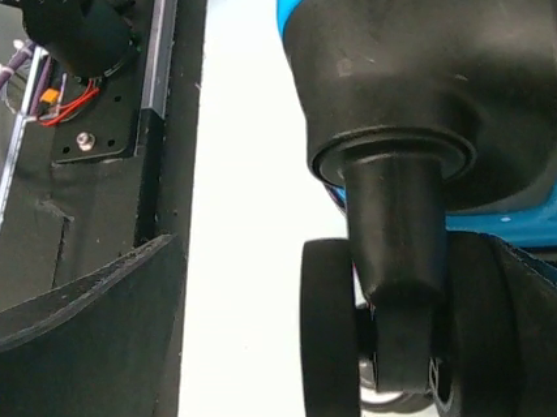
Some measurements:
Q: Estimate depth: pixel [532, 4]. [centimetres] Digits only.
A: 11.1
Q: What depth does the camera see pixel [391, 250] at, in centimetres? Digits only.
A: 11.2
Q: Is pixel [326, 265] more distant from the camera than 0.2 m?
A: No.
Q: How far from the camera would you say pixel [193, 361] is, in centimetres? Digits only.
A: 34.7
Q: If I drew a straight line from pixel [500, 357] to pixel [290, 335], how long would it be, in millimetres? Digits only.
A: 232
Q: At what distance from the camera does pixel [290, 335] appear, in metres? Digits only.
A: 0.332
